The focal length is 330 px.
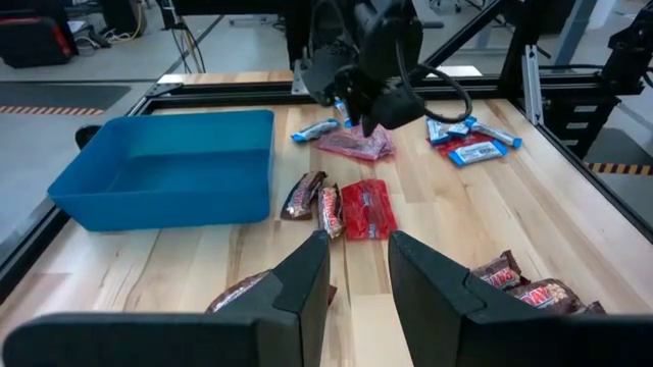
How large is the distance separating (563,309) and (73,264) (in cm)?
51.6

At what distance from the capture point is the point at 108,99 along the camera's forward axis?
2619mm

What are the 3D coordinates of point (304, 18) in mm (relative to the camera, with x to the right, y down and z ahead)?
(-65, -438, 859)

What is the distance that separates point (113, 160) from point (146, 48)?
12.215 feet

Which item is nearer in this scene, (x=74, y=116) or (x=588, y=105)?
(x=588, y=105)

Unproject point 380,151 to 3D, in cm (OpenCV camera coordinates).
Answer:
(8.1, -5.6, 52.9)

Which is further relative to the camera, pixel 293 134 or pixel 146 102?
pixel 146 102

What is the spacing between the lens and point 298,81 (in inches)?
27.69

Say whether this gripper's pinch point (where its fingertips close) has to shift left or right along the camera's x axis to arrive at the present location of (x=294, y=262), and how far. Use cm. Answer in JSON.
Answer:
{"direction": "left", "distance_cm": 1.9}

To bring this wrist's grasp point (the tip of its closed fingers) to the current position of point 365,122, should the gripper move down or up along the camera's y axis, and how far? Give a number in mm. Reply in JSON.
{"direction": "up", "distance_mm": 109}

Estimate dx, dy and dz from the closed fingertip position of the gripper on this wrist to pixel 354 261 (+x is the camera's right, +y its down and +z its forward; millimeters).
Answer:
(18, 65, 264)

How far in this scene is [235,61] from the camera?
3.083 metres

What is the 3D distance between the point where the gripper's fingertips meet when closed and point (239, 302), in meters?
0.055

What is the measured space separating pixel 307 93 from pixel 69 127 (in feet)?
7.953

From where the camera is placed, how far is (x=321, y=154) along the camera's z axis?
1.756 feet

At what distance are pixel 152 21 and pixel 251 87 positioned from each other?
4.384 m

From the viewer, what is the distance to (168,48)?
3.507 meters

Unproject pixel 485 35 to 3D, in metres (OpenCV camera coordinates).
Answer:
(1.526, -1.486, 3.212)

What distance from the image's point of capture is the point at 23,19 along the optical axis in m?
2.965

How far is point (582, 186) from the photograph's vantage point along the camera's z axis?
0.465m

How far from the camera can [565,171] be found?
489mm

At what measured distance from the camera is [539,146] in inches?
21.36

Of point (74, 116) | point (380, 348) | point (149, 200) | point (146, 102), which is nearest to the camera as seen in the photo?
point (380, 348)

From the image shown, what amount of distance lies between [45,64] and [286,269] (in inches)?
170.36

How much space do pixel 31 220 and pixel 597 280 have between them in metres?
0.660

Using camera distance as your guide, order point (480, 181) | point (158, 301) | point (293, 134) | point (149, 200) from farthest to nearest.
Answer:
point (293, 134), point (480, 181), point (149, 200), point (158, 301)

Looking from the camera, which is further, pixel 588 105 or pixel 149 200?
pixel 588 105
